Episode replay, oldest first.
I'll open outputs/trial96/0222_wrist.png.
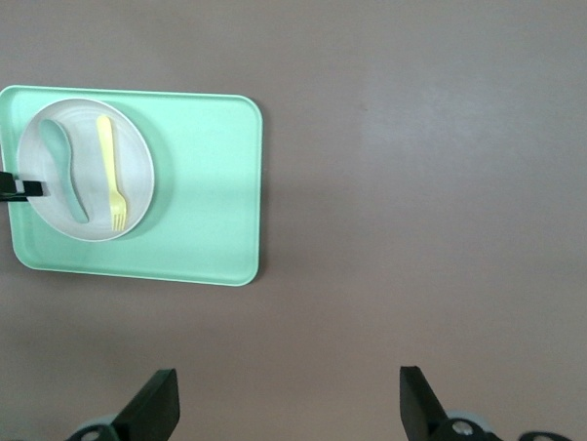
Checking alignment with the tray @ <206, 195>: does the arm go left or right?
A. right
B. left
B
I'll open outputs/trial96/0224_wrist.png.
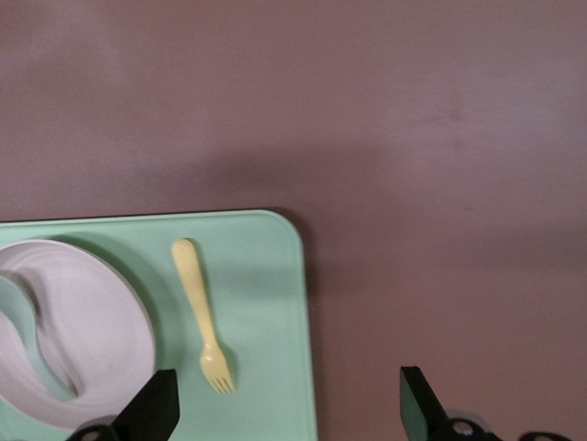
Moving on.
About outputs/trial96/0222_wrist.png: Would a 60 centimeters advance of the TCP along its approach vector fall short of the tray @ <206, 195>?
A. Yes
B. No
B
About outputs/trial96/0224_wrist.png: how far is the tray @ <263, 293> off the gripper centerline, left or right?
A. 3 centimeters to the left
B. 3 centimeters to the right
A
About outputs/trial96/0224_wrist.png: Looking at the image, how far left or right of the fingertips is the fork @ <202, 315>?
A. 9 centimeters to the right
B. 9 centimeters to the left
B
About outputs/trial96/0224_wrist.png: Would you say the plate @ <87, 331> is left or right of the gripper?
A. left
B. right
A
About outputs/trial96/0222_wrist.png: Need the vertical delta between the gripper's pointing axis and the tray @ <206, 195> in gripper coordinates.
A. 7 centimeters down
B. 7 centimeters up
B
